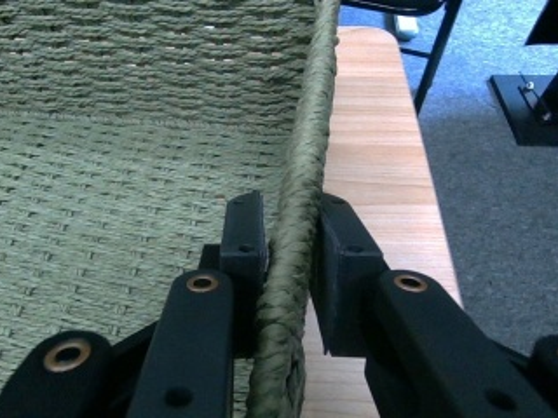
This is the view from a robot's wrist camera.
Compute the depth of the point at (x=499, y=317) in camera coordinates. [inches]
33.0
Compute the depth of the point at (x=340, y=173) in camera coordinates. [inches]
9.3
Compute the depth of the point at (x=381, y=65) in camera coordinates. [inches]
12.0
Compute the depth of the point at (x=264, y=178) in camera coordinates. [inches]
8.9
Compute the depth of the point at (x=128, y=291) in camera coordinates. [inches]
7.3
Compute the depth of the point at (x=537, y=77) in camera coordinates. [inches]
49.8
